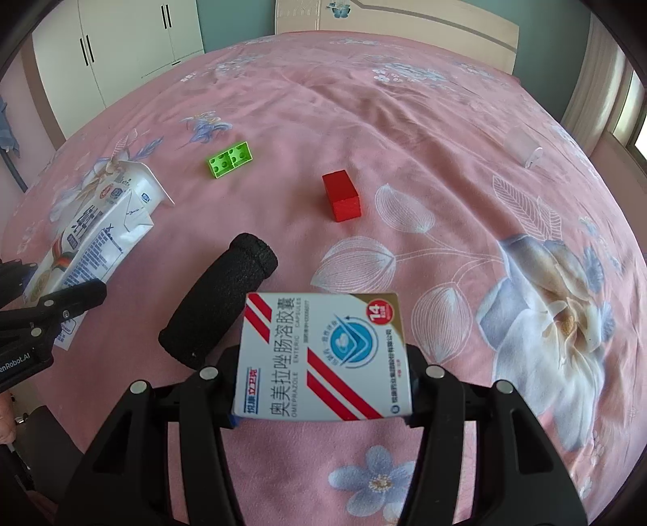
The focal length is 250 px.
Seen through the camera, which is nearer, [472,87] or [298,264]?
[298,264]

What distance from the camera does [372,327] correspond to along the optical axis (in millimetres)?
76

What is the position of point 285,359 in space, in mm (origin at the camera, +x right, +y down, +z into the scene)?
(-11, 28, 70)

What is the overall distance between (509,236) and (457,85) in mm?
585

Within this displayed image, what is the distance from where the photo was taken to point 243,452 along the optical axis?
9.8cm

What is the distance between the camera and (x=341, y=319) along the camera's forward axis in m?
0.078

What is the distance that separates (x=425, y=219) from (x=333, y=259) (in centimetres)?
8.5

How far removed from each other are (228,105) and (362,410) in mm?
440

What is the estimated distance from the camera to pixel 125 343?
0.128 meters

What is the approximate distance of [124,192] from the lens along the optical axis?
0.122 meters

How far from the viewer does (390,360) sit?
0.069 m

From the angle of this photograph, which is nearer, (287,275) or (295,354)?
(295,354)

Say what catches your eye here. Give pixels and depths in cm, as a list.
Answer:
- green toy brick [229,159]: 22.3 cm
- white medicine box [324,356]: 7.1 cm
- black foam roller [220,306]: 12.5 cm
- red block [342,195]: 17.5 cm

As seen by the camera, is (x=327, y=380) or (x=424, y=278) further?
(x=424, y=278)

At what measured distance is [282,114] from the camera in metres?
0.299

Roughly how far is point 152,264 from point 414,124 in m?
0.342

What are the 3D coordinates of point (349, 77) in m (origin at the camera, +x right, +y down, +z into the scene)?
(0.062, -0.400, 0.415)

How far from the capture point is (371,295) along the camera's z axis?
8.2 cm
